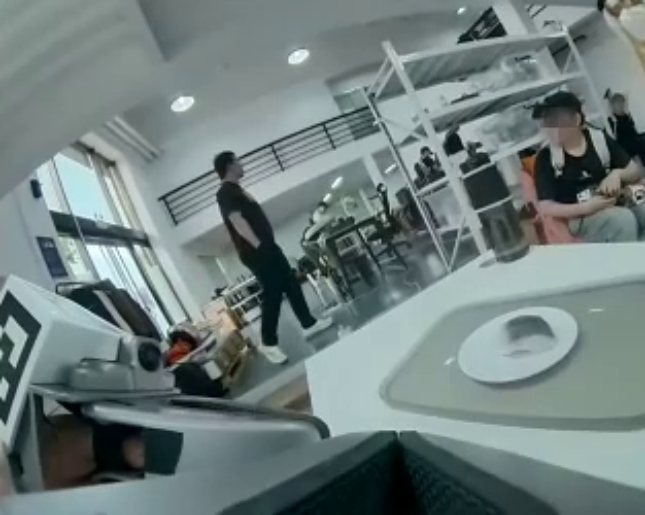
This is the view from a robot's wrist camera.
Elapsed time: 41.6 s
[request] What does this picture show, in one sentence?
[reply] It shows a tilted view of a workshop-like room with a plate on a white table in front and people, shelves and large windows behind.
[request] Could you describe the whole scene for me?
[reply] This is a tilted view of a bright, high-ceilinged indoor space with tall windows, metal shelving and a railed upper level. A person in dark clothes stands in the middle of the room, while another in a cap sits on the right. In the foreground, a white table holds a mat with a white plate on it.
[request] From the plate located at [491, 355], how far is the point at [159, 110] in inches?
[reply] Roughly 319.6 inches.
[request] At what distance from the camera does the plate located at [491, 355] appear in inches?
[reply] Roughly 13.3 inches.
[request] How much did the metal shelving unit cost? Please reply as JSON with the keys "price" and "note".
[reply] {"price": null, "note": "The photo doesn't show what the shelving unit cost, so I can't tell."}
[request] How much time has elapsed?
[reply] The elapsed time is 41.6 s.
